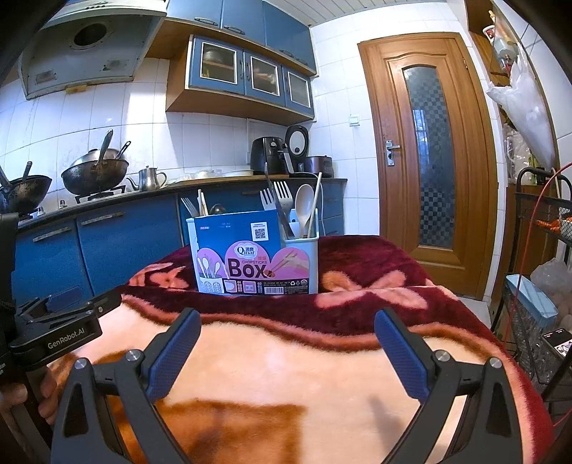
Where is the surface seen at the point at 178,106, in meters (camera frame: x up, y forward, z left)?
(0.823, 0.963, 0.626)

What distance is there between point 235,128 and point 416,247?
1522 millimetres

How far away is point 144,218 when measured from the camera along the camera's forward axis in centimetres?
61.1

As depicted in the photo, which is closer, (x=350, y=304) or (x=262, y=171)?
(x=350, y=304)

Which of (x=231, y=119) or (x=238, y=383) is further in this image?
(x=231, y=119)

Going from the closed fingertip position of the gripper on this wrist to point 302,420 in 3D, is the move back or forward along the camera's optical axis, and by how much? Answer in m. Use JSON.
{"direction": "back", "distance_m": 0.020}

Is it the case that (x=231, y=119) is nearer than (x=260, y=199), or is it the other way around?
(x=260, y=199)

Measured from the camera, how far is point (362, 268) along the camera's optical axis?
355mm

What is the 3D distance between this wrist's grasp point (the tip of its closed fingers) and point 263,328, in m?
0.104

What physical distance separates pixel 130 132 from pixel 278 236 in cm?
120.1

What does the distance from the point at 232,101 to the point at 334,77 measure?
2.953 feet

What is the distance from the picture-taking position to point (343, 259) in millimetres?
412

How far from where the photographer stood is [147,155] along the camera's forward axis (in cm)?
96.8

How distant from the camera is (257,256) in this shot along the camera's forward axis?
28.1cm

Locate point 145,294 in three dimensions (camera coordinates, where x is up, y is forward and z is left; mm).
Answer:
(-78, 305, 236)

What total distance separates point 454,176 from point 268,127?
4.682 feet

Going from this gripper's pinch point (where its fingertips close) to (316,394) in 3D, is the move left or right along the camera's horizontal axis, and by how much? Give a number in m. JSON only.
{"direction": "right", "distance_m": 0.020}

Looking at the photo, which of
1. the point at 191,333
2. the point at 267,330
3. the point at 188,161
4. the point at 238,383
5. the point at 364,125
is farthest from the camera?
the point at 364,125

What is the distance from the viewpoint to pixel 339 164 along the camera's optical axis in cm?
156.9

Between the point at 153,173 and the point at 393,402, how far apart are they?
123.1cm

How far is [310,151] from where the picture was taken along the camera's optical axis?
5.552 ft

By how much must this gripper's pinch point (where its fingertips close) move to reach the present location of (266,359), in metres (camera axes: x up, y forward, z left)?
(-0.061, 0.044, 0.019)

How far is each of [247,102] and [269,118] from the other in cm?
39.7

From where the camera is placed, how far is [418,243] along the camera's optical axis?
4.311 ft

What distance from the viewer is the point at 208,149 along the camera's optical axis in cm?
125.8

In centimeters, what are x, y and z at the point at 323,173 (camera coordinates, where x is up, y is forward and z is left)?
(52.0, 146.1, -25.6)

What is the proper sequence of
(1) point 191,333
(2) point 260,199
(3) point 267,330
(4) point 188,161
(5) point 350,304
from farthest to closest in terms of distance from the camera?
(4) point 188,161 → (2) point 260,199 → (5) point 350,304 → (3) point 267,330 → (1) point 191,333
